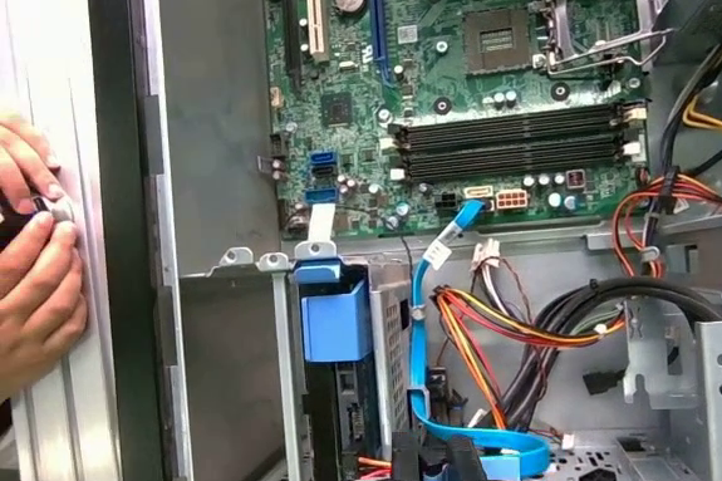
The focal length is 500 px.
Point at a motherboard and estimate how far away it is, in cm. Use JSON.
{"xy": [440, 82], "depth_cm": 32.4}
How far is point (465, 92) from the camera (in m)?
0.322
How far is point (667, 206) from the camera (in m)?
0.269
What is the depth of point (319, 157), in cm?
33.4
